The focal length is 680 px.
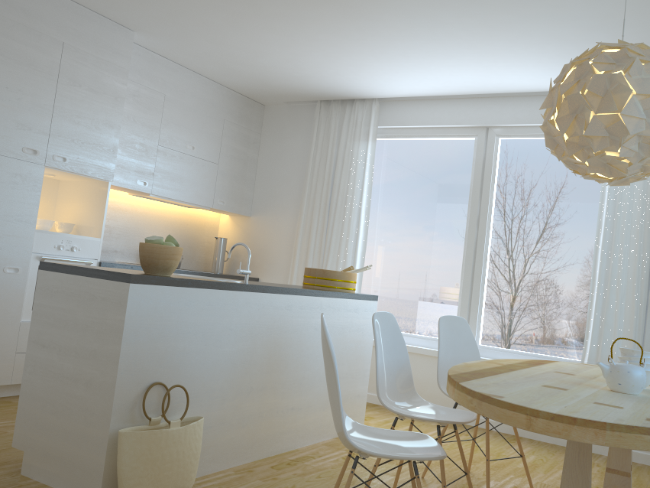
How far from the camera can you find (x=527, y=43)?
174 inches

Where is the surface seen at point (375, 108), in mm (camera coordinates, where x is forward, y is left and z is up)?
(6172, -462, 1237)

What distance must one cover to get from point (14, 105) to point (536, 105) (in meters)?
3.91

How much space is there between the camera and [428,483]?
3698 mm

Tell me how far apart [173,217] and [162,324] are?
3.54 m

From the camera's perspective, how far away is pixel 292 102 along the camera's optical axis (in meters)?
6.69

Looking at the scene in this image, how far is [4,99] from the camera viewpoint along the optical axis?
4179 millimetres

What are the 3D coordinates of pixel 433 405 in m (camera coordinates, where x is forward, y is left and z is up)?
(3.39, -0.54, -0.80)

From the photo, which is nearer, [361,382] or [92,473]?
[92,473]

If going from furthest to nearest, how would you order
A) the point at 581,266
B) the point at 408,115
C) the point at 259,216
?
the point at 259,216 > the point at 408,115 > the point at 581,266

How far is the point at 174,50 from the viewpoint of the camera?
17.7 ft

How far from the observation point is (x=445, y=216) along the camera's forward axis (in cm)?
588

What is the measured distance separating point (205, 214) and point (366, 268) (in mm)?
2582

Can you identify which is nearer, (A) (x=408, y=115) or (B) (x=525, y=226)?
(B) (x=525, y=226)

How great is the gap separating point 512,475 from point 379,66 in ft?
10.0

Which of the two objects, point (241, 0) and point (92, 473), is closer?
point (92, 473)

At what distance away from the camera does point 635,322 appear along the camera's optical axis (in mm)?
4853

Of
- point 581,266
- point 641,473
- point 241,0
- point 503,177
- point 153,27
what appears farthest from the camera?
point 503,177

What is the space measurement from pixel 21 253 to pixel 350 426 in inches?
110

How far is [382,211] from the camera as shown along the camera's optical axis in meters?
6.19

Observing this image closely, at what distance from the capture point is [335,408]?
234 cm

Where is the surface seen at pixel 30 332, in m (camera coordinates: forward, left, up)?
(3.10, 1.35, -0.41)

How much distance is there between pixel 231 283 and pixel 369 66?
2.56 meters
